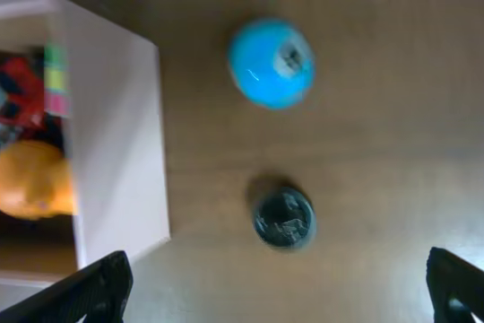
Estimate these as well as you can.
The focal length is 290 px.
**Question:** With a barrier placed midway between the yellow toy and the blue ball, which side of it in the image, left or right, would the arm reach to grab the blue ball?
**Answer:** right

**Question:** If this image had been mistakenly mirrored left-to-right, on which side of the blue ball would the yellow toy appear, right or left?
**Answer:** right

**Question:** If the photo were a map with north at the top, would the blue ball be south of the yellow toy?
**Answer:** no

**Question:** Turn the image a quarter turn anticlockwise: which of the yellow toy or the blue ball is then nearer the left-hand edge?
**Answer:** the blue ball

